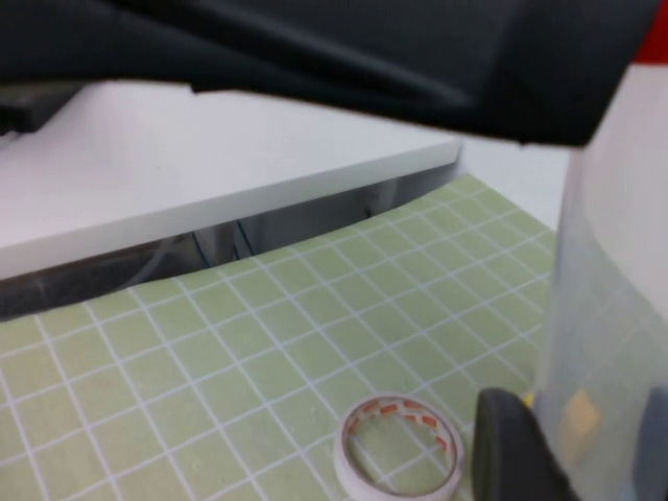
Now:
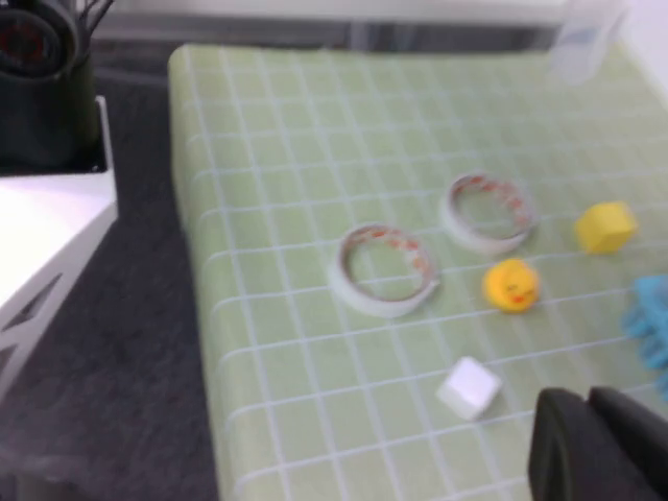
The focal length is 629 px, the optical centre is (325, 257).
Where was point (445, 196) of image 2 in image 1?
[338, 450]
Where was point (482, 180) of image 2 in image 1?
[376, 404]
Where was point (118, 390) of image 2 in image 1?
out of view
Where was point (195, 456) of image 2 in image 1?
out of view
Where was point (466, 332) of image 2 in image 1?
out of view
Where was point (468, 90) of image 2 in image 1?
[323, 279]
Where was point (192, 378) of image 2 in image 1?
out of view
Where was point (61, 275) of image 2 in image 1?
out of view
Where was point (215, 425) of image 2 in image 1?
out of view
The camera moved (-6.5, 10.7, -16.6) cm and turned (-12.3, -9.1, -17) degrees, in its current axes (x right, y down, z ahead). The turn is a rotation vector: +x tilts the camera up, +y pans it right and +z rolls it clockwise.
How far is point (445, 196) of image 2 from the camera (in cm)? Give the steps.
Match in image 1: (338, 450)
Lens distortion: small
With the camera's turn undone = (338, 450) rotated by (12.3, 9.1, 17) degrees = (399, 322)
Disparity in y = 322 − 196 = 126 px
Pixels from centre = 322 − 257 = 65 px
Depth = (focal length × move down − pixels from centre × move ahead) / disparity = (629 × 10.7 − 65 × (-16.6)) / 126 = (6730.3 − (-1079)) / 126 = 7809.3 / 126 = 62.0 cm
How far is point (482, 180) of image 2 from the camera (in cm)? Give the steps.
Match in image 1: (376, 404)
Lens distortion: small
With the camera's turn undone = (376, 404) rotated by (12.3, 9.1, 17) degrees = (449, 293)
Disparity in y = 293 − 180 = 113 px
Pixels from centre = 293 − 257 = 36 px
Depth = (focal length × move down − pixels from centre × move ahead) / disparity = (629 × 10.7 − 36 × (-16.6)) / 113 = (6730.3 − (-597.6)) / 113 = 7327.9 / 113 = 64.8 cm
